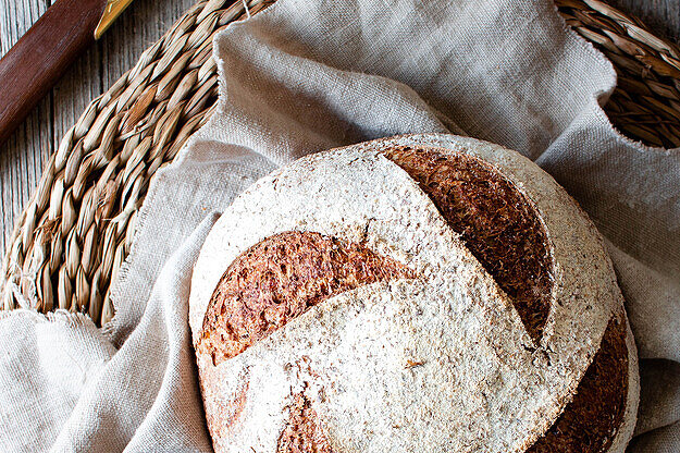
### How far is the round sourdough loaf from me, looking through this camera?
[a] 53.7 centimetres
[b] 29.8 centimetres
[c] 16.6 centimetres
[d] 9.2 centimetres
a

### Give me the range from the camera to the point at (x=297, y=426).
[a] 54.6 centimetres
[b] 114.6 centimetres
a

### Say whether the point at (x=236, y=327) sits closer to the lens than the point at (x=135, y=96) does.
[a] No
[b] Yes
b

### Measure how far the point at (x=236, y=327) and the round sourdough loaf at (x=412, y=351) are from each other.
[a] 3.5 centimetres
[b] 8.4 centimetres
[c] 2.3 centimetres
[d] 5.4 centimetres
b

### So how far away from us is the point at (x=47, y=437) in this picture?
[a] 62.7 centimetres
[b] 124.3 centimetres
a

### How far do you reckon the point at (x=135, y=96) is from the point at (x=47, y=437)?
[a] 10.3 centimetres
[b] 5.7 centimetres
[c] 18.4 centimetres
c

